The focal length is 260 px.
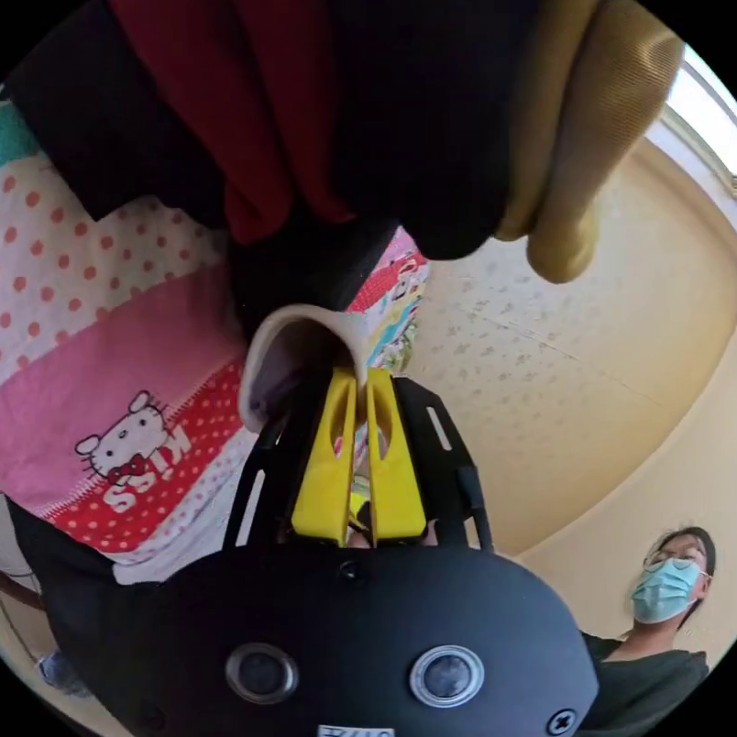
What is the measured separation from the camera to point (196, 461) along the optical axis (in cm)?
24.6

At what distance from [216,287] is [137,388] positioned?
0.111 metres

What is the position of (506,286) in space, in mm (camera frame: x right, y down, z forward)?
(749, -447, 1256)

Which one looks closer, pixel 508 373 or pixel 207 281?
pixel 207 281

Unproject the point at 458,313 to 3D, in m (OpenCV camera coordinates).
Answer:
(0.526, -0.318, 1.438)

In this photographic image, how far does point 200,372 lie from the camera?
22.0 cm

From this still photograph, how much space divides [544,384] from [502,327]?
1.578 ft

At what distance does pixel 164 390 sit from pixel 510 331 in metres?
1.565

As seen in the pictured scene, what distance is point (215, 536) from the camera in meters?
0.308

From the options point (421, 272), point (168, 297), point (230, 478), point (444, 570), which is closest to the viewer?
point (444, 570)

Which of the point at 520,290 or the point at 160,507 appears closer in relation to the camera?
the point at 160,507

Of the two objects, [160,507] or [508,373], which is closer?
[160,507]

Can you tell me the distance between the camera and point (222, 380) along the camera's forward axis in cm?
25.7

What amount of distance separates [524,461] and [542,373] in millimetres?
811

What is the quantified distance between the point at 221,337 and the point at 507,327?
4.885 ft

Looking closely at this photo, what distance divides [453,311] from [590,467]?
1704 millimetres

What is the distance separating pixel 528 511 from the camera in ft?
6.643

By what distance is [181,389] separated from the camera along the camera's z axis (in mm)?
202

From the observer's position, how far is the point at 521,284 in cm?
121.9

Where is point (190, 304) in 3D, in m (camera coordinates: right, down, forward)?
(-0.149, -0.054, 0.183)

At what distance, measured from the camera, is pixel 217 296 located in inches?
8.25

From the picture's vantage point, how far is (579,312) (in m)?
1.140

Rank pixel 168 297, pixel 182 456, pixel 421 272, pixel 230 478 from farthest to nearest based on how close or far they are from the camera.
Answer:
1. pixel 421 272
2. pixel 230 478
3. pixel 182 456
4. pixel 168 297
